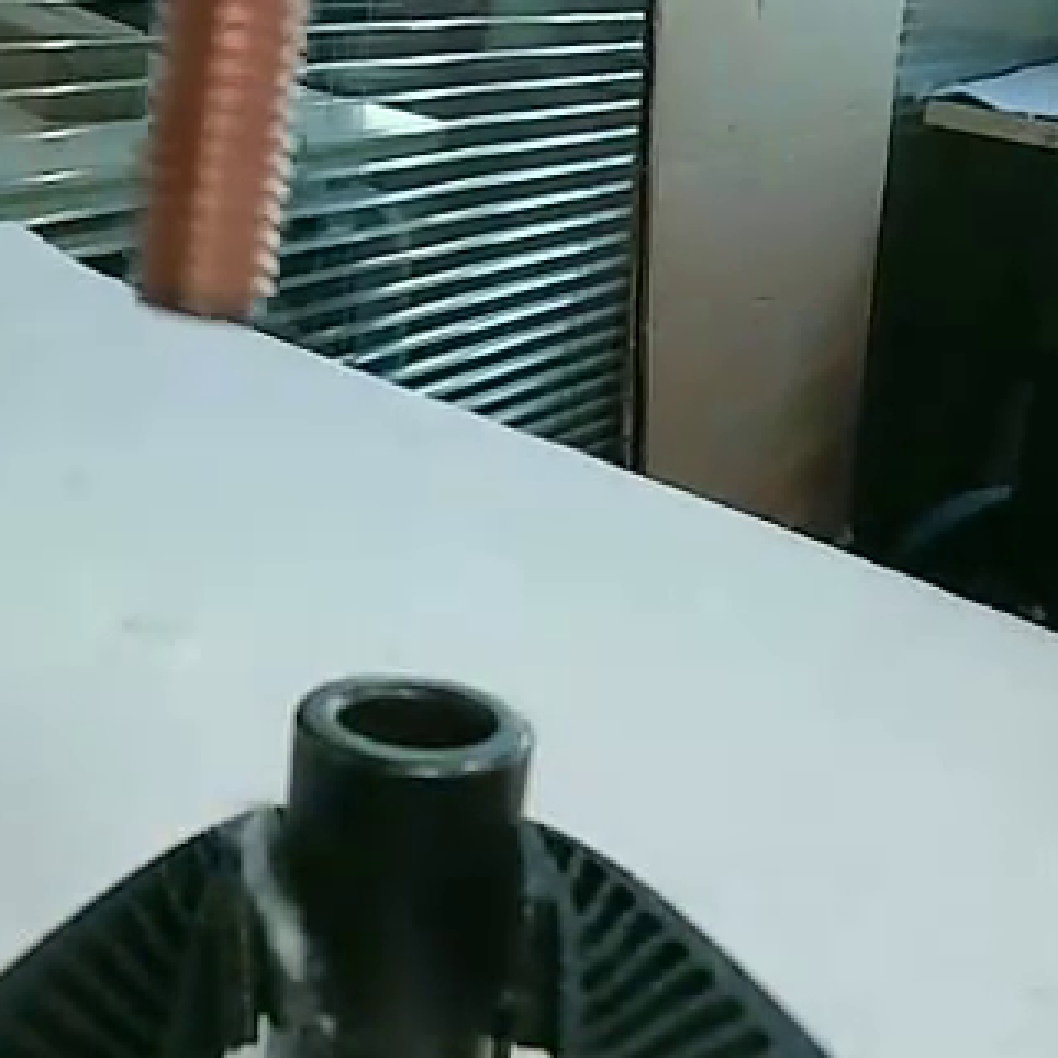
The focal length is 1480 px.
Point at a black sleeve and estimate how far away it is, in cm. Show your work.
Location: (407, 911)
Endpoints: (254, 911), (521, 932)
Apparent size = sqrt((521 - 254)**2 + (932 - 911)**2) = 268 px
True size ~ 2.2 cm
Depth = focal length * true size / apparent size = 1480 * 2.2 / 268 = 12.1 cm
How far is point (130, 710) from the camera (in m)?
0.364
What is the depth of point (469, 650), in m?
0.402
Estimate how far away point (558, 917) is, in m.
0.118
